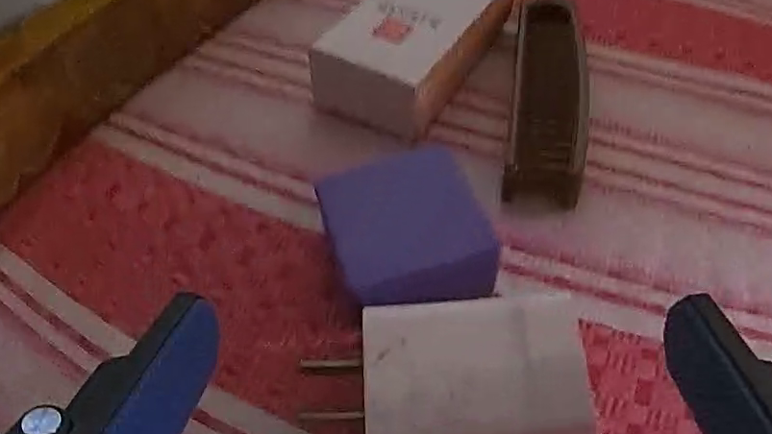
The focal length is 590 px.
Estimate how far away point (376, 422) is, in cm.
10.6
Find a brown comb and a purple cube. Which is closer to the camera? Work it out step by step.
Brown comb: pixel (544, 112), depth ≈ 17.9 cm
Purple cube: pixel (405, 228), depth ≈ 14.2 cm
Comparison: 14.2 < 17.9
Closer: purple cube
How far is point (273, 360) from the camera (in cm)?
13.6
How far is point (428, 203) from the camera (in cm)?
14.7
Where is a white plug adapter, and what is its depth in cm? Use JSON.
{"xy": [477, 386], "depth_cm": 11.2}
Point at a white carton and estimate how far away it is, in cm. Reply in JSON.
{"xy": [410, 45], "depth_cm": 18.3}
